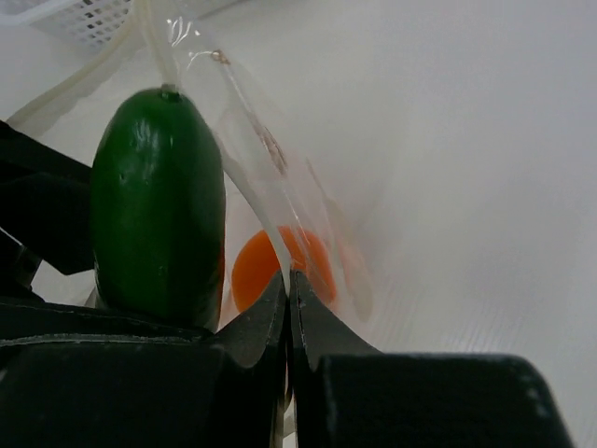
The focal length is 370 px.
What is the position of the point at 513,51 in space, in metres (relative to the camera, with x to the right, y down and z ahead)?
(0.192, -0.156, 0.322)

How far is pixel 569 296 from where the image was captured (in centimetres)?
26.8

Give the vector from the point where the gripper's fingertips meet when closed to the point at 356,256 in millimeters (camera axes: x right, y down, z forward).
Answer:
(53, 5, 163)

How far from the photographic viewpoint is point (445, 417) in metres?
0.030

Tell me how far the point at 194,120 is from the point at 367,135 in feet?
0.880

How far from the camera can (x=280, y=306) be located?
0.105m

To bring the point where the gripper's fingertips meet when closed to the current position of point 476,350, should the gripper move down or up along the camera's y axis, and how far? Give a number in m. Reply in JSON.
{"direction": "down", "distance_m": 0.073}

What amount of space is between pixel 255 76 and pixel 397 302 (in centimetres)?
26.7

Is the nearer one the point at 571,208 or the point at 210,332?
the point at 210,332

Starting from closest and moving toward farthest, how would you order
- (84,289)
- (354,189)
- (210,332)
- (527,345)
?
1. (210,332)
2. (527,345)
3. (354,189)
4. (84,289)

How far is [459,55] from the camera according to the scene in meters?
0.333

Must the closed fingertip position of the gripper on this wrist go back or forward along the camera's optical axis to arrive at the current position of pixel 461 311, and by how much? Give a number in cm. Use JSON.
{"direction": "forward", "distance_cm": 13.4}

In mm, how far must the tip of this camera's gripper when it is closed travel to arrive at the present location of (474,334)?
198

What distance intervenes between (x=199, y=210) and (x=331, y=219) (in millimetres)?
232

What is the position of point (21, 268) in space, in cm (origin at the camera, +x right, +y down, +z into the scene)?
(-11.6, 1.7, 15.2)

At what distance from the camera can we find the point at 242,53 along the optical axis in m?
0.392

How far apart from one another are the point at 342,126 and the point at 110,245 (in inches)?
11.06

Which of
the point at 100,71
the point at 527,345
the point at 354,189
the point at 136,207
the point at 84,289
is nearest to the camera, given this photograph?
the point at 136,207

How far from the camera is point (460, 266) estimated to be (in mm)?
291

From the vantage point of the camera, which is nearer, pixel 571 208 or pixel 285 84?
pixel 571 208

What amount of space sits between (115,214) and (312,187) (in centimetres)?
25.0

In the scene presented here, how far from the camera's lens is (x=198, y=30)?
1.325 ft

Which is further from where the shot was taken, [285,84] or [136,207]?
[285,84]

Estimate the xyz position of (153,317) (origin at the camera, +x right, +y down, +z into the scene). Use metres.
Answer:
(-0.042, 0.026, 0.106)

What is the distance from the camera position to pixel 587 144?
0.949 feet

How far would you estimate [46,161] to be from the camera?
127 mm

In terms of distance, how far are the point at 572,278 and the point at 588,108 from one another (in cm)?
14.2
